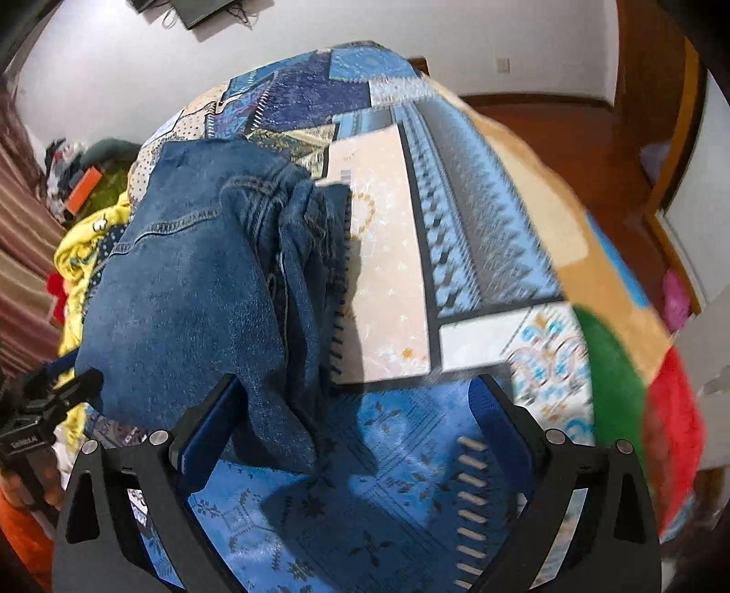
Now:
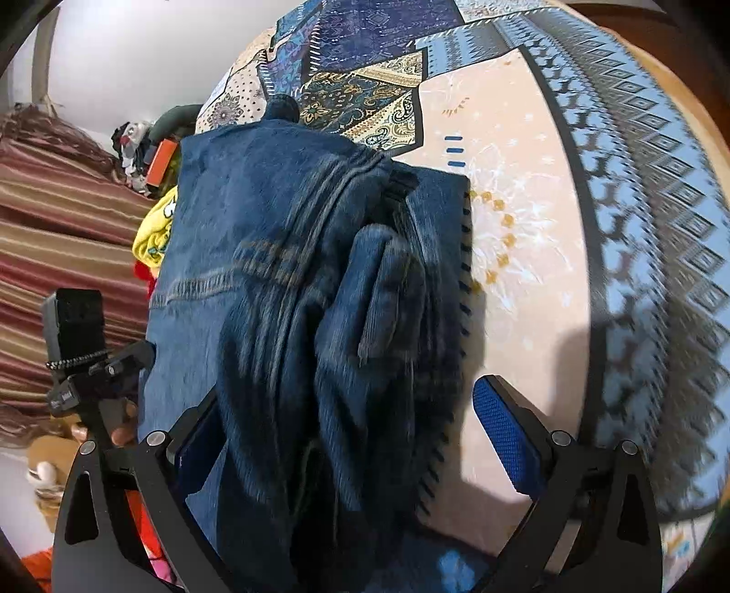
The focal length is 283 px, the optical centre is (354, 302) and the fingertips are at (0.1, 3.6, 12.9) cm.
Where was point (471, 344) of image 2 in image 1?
[352, 260]
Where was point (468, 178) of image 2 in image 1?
[351, 189]
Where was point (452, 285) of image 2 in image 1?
[340, 229]
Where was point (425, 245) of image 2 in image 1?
[327, 208]
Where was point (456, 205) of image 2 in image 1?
[344, 197]
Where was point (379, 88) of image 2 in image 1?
[301, 145]
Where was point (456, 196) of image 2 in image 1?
[344, 193]
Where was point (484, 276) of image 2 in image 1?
[358, 230]
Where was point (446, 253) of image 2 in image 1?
[337, 214]
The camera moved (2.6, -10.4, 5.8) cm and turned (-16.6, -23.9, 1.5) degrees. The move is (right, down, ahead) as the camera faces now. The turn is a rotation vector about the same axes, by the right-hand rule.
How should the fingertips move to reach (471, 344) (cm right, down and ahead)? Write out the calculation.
Same point in image 1: (352, 260)
Lens distortion: small
With the camera's turn undone = (352, 260) rotated by (16.6, 23.9, -1.5) degrees = (481, 158)
Parallax in y = 158 - 344 = -186 px
Pixels from centre = 158 - 302 = -144 px
Depth = (focal length * move down - pixels from centre * move ahead) / parallax = (283 * (-10.4) - (-144) * 5.8) / (-186) = (-2943.2 - (-835.2)) / (-186) = -2108 / (-186) = 11.3 cm
Right of the camera ≈ 5.0 cm
Down from the camera ≈ 1.8 cm
Offset = (right, down, depth) - fingertips = (5.0, 1.8, 11.3) - (0.1, 3.6, 12.9) = (4.9, -1.8, -1.6) cm
Between the fingers? no
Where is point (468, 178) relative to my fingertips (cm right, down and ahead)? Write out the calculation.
Same point in image 1: (351, 189)
Lens distortion: large, but it mostly cancels out here
With the camera's turn undone = (351, 189) rotated by (16.6, 23.9, -1.5) degrees = (484, 57)
Parallax in y = 57 - 178 = -121 px
Pixels from centre = 57 - 302 = -245 px
Depth = (focal length * move down - pixels from centre * move ahead) / parallax = (283 * (-10.4) - (-245) * 5.8) / (-121) = (-2943.2 - (-1421)) / (-121) = -1522.2 / (-121) = 12.6 cm
Right of the camera ≈ 5.8 cm
Down from the camera ≈ -6.4 cm
Offset = (right, down, depth) - fingertips = (5.8, -6.4, 12.6) - (0.1, 3.6, 12.9) = (5.7, -10.0, -0.3) cm
Between the fingers? no
